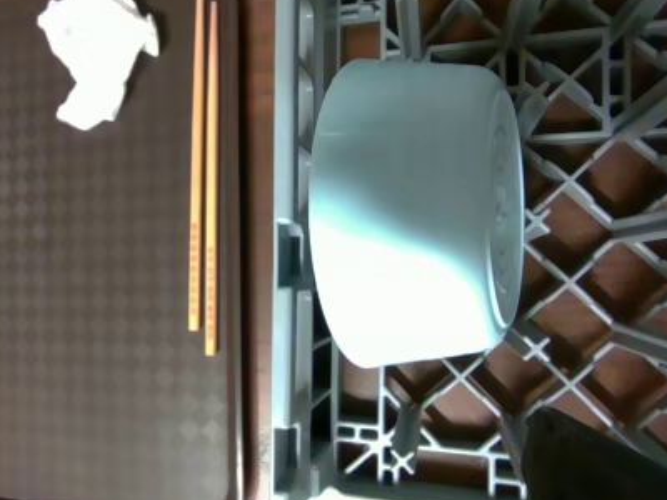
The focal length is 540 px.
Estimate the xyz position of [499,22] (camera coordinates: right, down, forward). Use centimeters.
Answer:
(9.3, -12.9, 32.7)

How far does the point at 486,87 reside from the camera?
0.179 m

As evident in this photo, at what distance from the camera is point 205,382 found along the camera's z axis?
0.356 metres

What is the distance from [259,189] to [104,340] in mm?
158

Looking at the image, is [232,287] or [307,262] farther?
[232,287]

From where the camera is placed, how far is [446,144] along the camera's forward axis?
0.538ft

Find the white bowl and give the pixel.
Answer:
(412, 212)

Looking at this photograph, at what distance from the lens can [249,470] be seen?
0.348 m

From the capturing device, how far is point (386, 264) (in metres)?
0.165

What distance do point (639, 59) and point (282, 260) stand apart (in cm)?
21.7

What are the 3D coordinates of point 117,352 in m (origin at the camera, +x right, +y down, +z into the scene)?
(-0.154, 0.074, 0.369)

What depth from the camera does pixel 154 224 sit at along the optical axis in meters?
0.367

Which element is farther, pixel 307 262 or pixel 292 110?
pixel 307 262

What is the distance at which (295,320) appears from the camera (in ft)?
0.838

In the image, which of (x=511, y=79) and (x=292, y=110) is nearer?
(x=292, y=110)

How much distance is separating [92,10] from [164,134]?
0.100 meters

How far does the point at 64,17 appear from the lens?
36.6 centimetres

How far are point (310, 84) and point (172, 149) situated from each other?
0.131m
